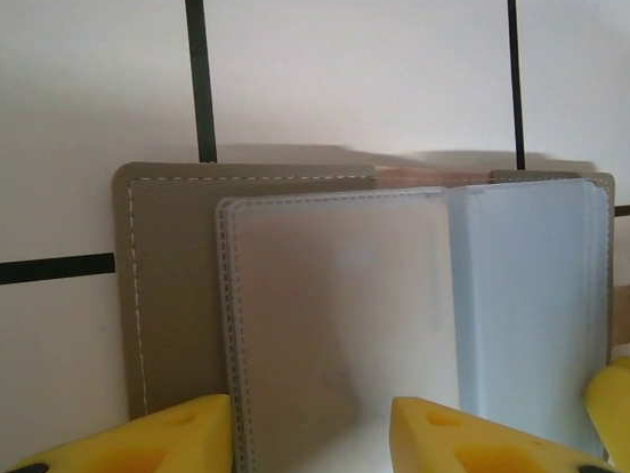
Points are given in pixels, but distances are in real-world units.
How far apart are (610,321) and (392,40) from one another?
0.12 metres

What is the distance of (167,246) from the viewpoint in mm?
87

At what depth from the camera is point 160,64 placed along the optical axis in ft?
0.30

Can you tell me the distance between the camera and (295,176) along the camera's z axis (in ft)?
0.34

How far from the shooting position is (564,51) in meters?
0.15

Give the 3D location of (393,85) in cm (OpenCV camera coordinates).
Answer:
(2.1, -4.0, 12.0)

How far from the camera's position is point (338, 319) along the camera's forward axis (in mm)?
100

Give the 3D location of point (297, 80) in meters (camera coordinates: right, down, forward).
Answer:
(-0.004, -0.037, 0.107)

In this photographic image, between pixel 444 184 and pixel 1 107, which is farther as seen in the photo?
pixel 444 184

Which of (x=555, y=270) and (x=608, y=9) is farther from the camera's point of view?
(x=608, y=9)

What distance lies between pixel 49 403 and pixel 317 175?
7.3cm

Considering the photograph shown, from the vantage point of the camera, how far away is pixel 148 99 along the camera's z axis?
92 mm

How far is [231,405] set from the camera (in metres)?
0.09

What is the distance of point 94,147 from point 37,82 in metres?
0.01

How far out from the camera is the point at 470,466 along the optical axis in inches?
2.77

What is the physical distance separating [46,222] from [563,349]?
0.14m

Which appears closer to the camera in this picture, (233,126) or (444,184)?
(233,126)
